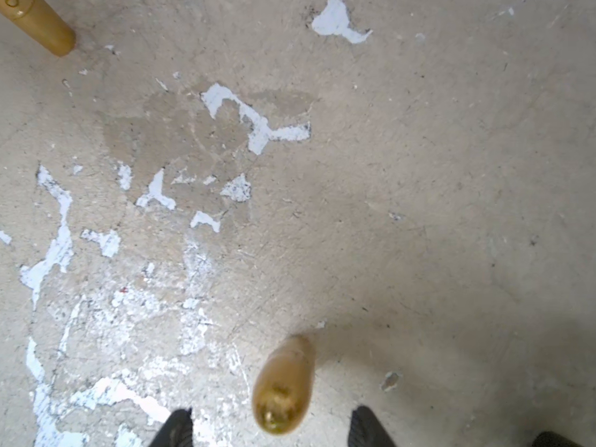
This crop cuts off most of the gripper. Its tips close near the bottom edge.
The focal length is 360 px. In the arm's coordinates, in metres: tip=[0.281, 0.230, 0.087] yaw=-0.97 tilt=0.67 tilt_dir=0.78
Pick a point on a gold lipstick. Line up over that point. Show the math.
Gold lipstick: pixel (283, 388)
Going straight down, the gripper lands at: (272, 422)
Gap right in the image ≈ 0.003 m
Gap up in the image ≈ 0.008 m
Image right, in the arm's axes = (cos(yaw), sin(yaw)) = (cos(-0.97), sin(-0.97)) = (0.565, -0.825)
Image up, in the arm's axes = (-sin(yaw), cos(yaw)) = (0.825, 0.565)
Move = gap right × image right + gap up × image up = 0.003 × (0.565, -0.825) + 0.008 × (0.825, 0.565) = (0.008, 0.002) m
Goal = tip + move = (0.281, 0.230) + (0.008, 0.002) = (0.289, 0.232) m
Distance to move = √(0.008² + 0.002²) = 0.008 m
Lined up before the move (within 0.02 m)? 0.008 < 0.02, so yes
